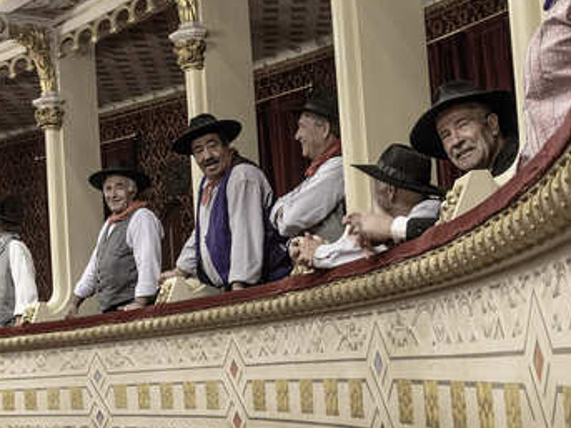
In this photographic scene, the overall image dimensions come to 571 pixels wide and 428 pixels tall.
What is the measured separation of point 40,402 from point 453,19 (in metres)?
4.50

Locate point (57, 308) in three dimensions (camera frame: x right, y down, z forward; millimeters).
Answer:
(-1806, 751, 9332)

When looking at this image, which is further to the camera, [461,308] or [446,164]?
[446,164]

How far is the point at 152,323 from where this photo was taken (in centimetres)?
646

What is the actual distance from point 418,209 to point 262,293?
1462mm

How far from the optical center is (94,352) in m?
7.24

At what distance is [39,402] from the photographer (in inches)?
307

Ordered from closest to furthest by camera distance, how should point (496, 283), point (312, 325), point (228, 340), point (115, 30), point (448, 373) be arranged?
point (496, 283)
point (448, 373)
point (312, 325)
point (228, 340)
point (115, 30)

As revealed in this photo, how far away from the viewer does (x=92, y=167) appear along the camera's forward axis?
33.2 feet

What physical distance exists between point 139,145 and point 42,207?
6.17 feet

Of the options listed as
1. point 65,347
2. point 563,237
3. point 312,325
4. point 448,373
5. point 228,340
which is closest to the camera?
point 563,237

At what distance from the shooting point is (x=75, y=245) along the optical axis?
9.86m

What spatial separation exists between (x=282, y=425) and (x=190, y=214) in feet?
24.5

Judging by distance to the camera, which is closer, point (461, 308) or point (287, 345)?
point (461, 308)

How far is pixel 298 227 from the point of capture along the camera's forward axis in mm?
5540

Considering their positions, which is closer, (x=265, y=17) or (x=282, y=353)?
(x=282, y=353)

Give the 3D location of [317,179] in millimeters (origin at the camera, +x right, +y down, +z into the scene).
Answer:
(147, -163, 5590)

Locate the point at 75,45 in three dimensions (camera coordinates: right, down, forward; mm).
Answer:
(-1753, -1406, 9907)

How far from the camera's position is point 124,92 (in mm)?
13121

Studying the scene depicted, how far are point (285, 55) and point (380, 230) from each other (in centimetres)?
786

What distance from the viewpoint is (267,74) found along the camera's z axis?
1177cm

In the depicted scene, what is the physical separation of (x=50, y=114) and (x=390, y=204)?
5867 mm

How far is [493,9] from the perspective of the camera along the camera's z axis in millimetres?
9299
